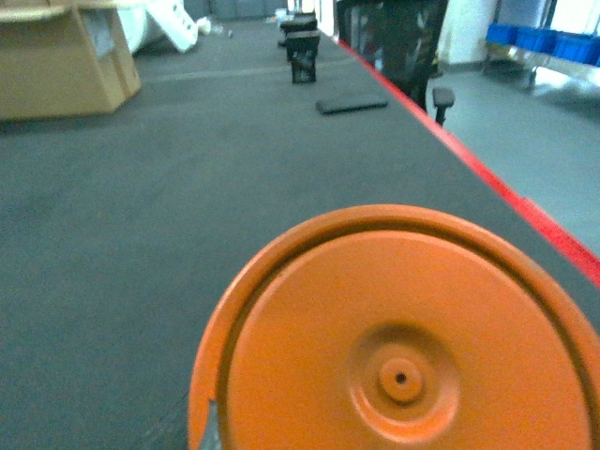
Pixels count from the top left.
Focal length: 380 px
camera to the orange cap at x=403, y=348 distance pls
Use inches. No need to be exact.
approximately 4 inches
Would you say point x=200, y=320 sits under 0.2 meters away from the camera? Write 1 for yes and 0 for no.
0
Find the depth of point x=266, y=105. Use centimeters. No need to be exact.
approximately 102 centimeters
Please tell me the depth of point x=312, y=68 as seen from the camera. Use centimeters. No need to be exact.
approximately 114 centimeters
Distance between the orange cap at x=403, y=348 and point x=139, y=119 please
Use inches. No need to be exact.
approximately 41 inches
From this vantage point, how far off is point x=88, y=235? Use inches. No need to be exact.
approximately 22 inches
